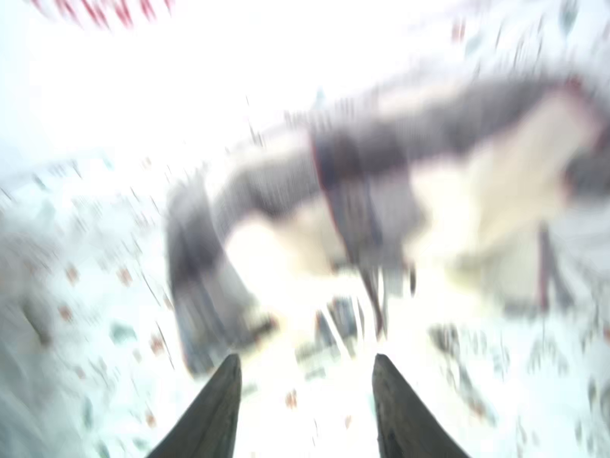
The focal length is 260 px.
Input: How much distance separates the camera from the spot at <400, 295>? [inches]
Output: 8.7in
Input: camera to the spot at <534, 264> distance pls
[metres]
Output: 0.203m
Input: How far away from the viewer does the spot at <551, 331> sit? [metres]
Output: 0.191m
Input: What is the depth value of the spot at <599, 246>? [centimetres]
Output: 19.7cm
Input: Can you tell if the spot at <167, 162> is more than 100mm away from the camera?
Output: yes
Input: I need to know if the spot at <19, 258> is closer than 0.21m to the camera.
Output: no
